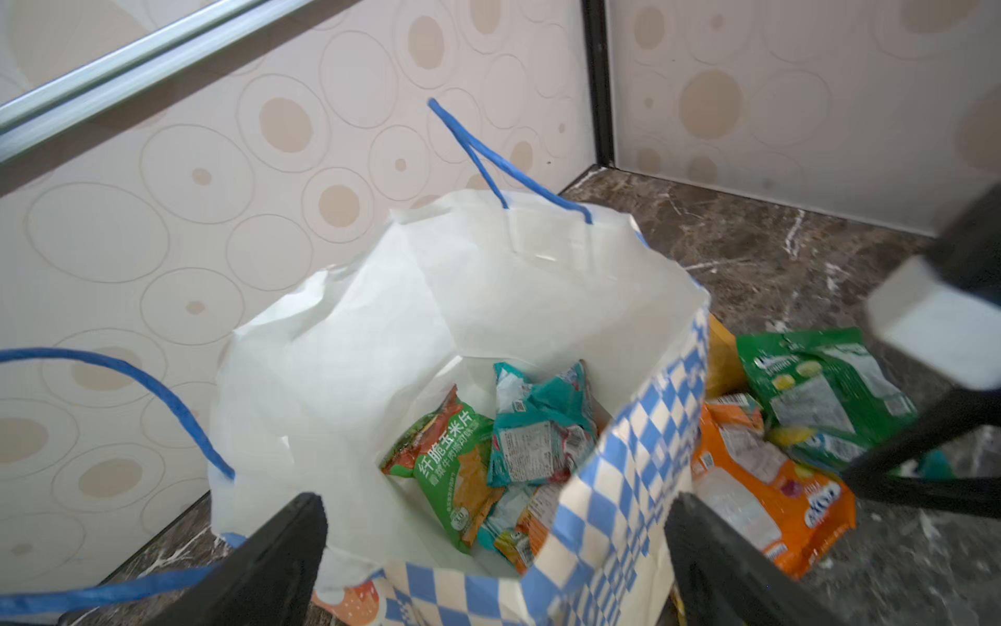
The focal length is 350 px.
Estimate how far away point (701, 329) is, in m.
0.171
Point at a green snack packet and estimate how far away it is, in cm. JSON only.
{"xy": [439, 453], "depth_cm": 38.4}
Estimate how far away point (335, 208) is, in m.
0.517
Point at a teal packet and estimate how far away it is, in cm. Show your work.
Position in the image: (544, 424)
Endpoints: (493, 424), (594, 422)
Apparent span = √((594 - 493)² + (424 - 422)²) = 101 px
True span ≈ 10.6 cm
Depth = focal length × true span / apparent span = 350 × 10.6 / 101 = 36.7 cm
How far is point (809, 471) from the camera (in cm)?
28.7
